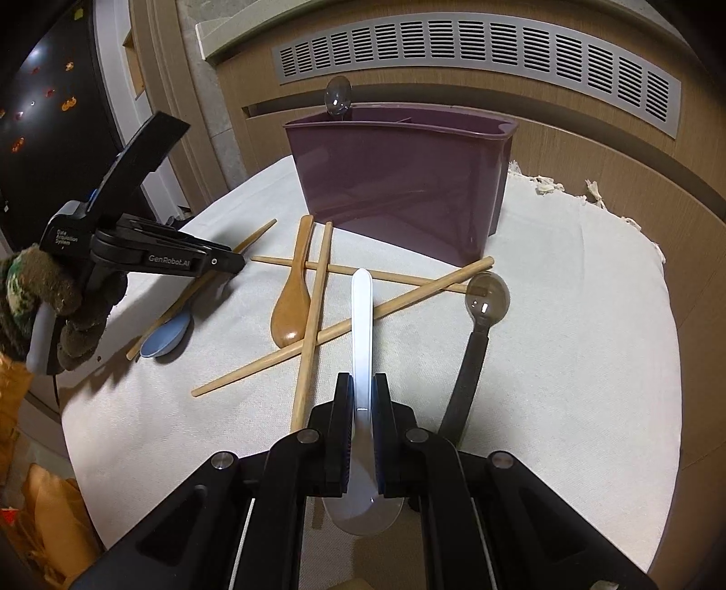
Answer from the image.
depth of the blue spoon located at x=165, y=338
A rough figure will do. -> 18 cm.
Which one is more in the foreground, the black-handled spoon located at x=472, y=354 or the crossed chopsticks located at x=389, y=307? -> The black-handled spoon.
Looking at this photo, what's the depth of the purple caddy located at x=399, y=182? A rough figure will do. -> 18 cm.
Camera distance of the spot at x=427, y=299? A rough figure will do. -> 19 cm.
